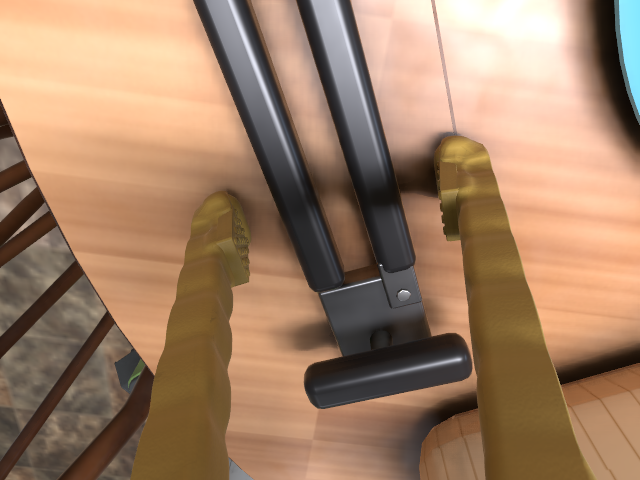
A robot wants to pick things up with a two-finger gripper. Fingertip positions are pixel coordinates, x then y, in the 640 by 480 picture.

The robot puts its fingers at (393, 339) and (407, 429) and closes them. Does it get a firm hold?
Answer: No

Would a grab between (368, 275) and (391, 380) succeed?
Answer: Yes

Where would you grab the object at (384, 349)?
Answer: [[293, 357], [477, 310]]

